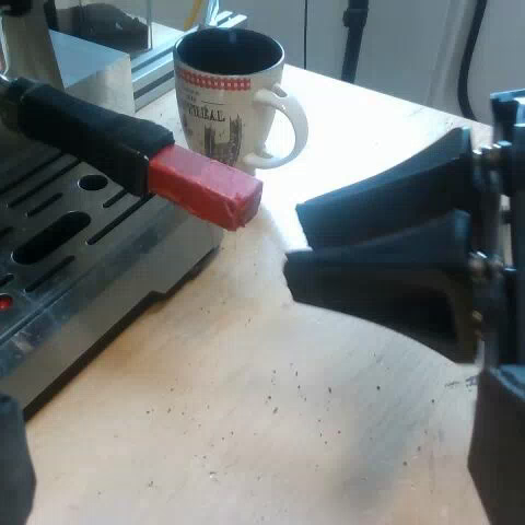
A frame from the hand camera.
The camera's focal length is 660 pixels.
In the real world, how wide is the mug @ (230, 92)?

7.8 centimeters

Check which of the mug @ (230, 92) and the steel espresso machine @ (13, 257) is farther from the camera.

The mug

